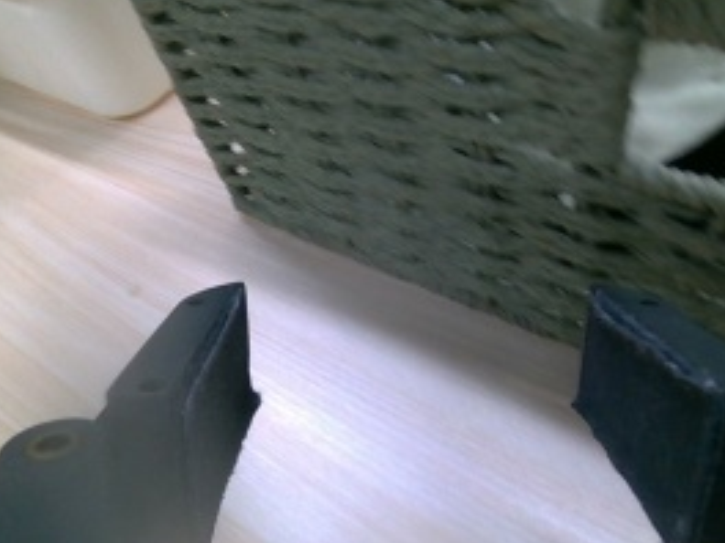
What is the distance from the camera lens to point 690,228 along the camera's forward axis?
12.3 centimetres

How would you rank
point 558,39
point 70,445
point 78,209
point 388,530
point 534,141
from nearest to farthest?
point 70,445 < point 558,39 < point 534,141 < point 388,530 < point 78,209

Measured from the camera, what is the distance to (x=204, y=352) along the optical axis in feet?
0.263

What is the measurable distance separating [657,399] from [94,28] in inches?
11.14

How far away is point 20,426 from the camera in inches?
8.06

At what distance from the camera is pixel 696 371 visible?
0.235 ft

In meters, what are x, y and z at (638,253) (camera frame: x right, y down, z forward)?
(0.063, -0.004, 0.136)

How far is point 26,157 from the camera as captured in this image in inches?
12.24

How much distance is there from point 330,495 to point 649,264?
104 mm

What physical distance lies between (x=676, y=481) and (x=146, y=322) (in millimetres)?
191

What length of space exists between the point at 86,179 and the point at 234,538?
197 millimetres

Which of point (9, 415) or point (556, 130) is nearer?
point (556, 130)

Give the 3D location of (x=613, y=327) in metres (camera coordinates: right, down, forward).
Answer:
(0.037, 0.008, 0.089)

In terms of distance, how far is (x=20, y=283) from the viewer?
251mm

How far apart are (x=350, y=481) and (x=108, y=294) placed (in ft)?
0.423

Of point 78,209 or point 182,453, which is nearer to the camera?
point 182,453

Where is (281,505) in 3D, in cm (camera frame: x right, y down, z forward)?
(-2.3, 6.7, 16.8)

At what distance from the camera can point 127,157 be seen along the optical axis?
29.2 centimetres

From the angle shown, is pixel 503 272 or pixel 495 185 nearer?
pixel 495 185

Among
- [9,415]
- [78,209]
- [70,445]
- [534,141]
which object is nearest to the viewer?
[70,445]

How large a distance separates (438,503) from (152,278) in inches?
5.62

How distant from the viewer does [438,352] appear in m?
0.188

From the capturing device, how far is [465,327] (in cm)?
19.1
